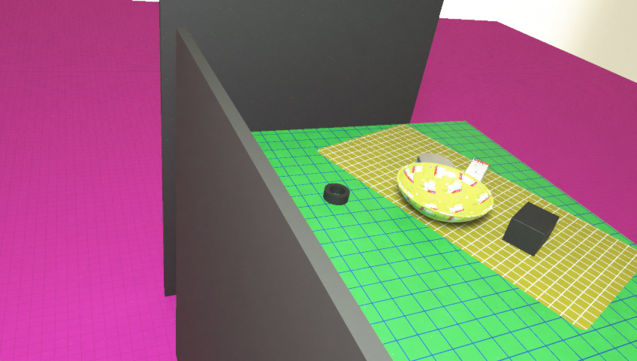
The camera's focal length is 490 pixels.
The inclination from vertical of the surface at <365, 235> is 90°.
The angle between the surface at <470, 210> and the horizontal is 37°.
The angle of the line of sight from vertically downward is 58°.
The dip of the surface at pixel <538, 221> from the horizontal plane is 0°.
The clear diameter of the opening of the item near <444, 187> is 19 cm.
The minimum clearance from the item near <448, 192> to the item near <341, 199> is 10 cm.
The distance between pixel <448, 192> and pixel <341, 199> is 25 cm.
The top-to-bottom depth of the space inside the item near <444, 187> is 5 cm.
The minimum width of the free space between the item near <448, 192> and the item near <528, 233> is 4 cm.
